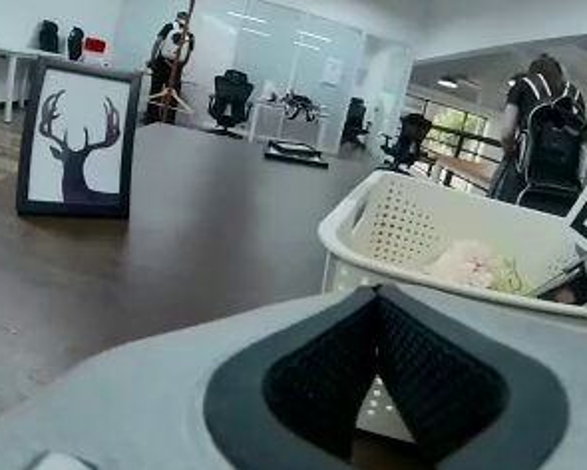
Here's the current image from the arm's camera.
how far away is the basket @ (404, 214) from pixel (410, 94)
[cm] 504.7 cm.
